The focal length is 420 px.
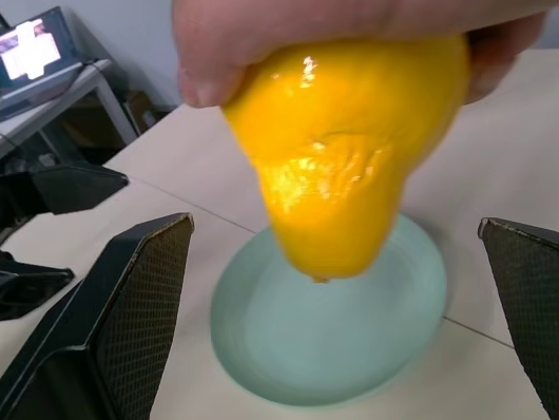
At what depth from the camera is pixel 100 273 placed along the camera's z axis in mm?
67

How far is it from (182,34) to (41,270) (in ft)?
0.399

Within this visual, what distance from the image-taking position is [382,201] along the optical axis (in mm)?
103

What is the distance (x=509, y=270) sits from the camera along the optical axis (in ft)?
0.299

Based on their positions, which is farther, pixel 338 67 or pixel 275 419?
pixel 275 419

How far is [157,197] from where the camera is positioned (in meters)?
0.552

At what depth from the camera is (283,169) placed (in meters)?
0.104

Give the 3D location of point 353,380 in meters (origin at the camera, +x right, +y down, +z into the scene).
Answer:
(0.050, 0.115, 0.281)

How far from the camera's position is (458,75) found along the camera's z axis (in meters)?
0.100

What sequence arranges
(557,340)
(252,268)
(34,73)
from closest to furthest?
1. (557,340)
2. (252,268)
3. (34,73)

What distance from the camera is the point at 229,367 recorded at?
0.308 m

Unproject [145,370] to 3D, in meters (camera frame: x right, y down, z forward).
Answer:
(-0.024, 0.028, 0.072)

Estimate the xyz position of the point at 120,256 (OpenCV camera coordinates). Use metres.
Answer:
(-0.027, 0.008, 0.071)

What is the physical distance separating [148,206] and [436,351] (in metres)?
0.395

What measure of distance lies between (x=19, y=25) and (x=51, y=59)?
112mm

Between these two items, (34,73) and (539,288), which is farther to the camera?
(34,73)

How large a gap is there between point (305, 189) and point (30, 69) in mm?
1373

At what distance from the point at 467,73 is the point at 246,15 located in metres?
0.060

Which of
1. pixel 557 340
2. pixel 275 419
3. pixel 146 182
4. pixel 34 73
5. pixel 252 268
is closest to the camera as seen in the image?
pixel 557 340

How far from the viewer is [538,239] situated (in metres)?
0.081

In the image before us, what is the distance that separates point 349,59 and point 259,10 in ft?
0.074

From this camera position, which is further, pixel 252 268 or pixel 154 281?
pixel 252 268

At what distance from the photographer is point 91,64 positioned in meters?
1.190
